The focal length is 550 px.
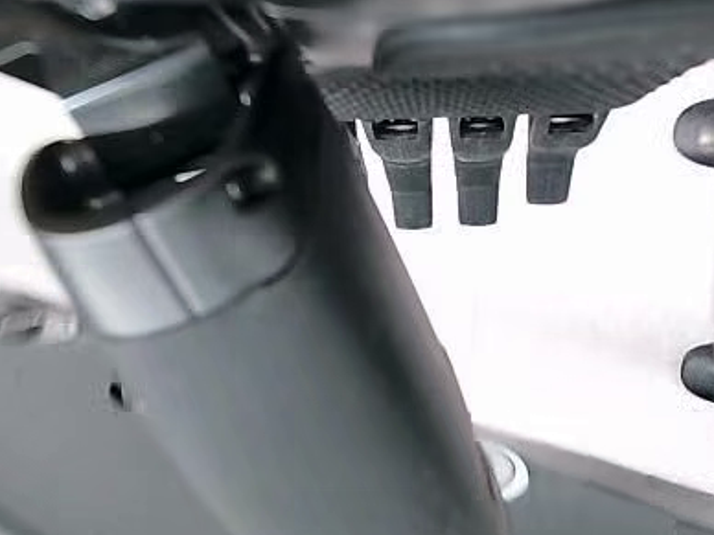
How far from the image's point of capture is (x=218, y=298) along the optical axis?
2.31 inches

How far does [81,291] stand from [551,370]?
645 mm

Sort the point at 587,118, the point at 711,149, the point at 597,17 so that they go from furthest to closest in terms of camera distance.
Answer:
1. the point at 711,149
2. the point at 587,118
3. the point at 597,17

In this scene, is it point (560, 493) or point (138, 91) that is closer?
point (138, 91)

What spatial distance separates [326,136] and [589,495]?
64.5 centimetres

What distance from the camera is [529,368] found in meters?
0.652

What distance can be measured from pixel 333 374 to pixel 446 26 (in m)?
0.040

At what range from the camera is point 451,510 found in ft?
0.259

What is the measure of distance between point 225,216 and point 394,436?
3.6 cm

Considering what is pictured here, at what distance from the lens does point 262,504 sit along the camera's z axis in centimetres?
6.9

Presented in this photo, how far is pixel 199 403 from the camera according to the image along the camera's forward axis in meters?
0.063

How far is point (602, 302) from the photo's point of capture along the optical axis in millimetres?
587

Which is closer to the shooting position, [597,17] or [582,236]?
[597,17]

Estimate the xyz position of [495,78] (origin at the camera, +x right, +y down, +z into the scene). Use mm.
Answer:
(21, -29, 83)

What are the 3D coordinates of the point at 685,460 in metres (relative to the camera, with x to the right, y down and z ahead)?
(0.358, 0.211, 0.569)

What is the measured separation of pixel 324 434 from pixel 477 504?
3.2cm

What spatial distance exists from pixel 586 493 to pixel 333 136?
2.115ft

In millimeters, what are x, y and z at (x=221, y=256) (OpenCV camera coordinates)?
(-14, -1, 57)

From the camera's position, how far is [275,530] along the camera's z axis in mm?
70

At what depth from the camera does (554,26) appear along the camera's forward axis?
0.054 metres

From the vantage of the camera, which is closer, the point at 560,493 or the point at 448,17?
the point at 448,17

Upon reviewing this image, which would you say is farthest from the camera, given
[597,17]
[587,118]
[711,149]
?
[711,149]

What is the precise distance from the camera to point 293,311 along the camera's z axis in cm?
6.2
